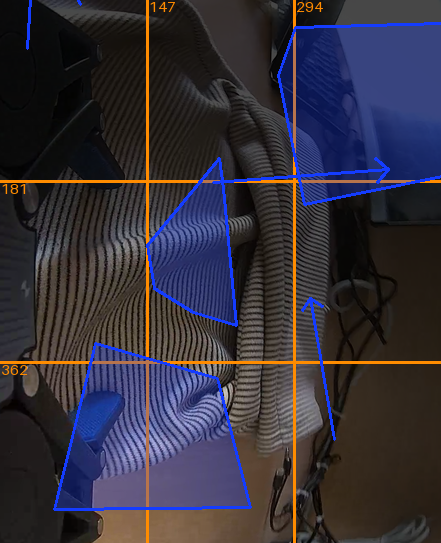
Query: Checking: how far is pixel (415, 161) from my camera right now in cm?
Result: 28.3 centimetres
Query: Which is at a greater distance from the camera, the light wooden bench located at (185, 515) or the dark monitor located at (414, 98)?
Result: the dark monitor
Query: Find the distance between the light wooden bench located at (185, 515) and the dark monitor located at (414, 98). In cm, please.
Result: 52.1 centimetres
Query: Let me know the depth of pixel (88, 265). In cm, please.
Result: 13.1 centimetres
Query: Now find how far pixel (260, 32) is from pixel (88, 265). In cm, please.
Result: 43.0 centimetres
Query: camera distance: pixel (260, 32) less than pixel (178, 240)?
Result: no
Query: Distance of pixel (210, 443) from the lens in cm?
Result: 21.6 centimetres
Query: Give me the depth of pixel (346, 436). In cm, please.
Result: 39.5 centimetres
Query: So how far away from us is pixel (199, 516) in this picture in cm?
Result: 19.9 centimetres
